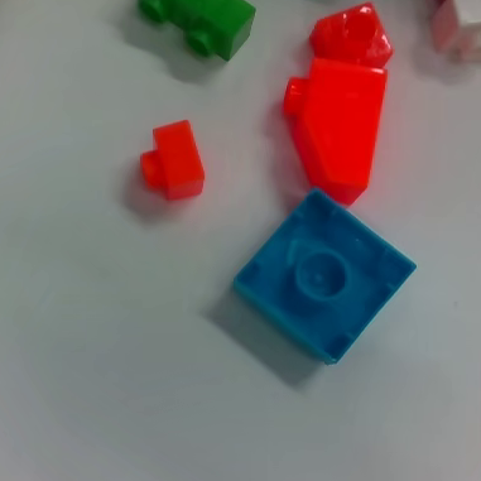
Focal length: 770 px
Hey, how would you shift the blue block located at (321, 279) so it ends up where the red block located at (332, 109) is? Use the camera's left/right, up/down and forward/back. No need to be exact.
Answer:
0 centimeters right, 4 centimeters up and 0 centimeters forward.
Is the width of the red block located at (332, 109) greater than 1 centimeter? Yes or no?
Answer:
Yes.
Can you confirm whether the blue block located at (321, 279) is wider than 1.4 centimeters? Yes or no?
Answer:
Yes.
